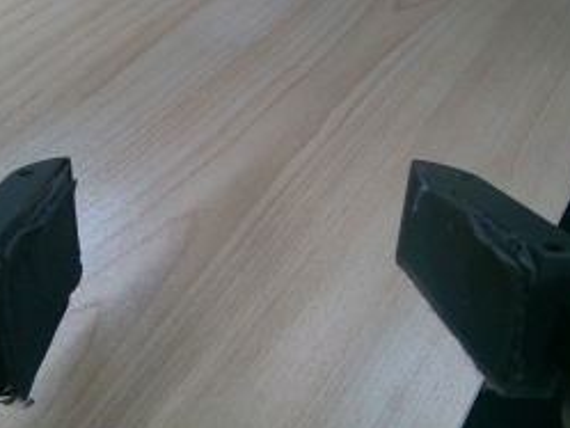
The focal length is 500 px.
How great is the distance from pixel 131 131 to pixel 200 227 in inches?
1.60

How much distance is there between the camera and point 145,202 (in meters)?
0.151

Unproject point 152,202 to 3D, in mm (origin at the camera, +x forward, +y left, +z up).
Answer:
(152, 42, 4)

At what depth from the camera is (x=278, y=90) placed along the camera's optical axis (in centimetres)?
18.6

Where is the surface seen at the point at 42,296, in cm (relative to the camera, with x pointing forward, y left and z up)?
(8.5, 4.4, -1.5)

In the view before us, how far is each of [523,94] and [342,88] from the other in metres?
0.083

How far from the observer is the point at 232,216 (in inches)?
6.26

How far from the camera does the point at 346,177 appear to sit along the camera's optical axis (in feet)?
0.589

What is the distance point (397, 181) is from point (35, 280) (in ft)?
0.442

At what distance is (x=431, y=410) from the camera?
154mm

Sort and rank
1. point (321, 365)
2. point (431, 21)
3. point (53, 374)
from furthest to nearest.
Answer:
point (431, 21) > point (321, 365) > point (53, 374)

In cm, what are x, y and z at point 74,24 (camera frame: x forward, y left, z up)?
(17.0, 7.7, 7.0)

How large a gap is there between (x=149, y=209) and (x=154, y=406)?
0.057m

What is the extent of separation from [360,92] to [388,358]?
0.100 meters

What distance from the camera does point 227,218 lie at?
0.519ft

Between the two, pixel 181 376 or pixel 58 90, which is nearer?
pixel 181 376

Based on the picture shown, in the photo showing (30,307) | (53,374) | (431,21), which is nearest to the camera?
(30,307)

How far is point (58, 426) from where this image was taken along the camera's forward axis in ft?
0.392

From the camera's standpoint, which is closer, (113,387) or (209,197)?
(113,387)

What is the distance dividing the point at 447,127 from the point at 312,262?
8.5cm

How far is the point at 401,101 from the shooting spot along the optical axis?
20.3 centimetres

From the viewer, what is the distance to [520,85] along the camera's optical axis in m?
0.228

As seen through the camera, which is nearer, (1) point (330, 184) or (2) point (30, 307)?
(2) point (30, 307)
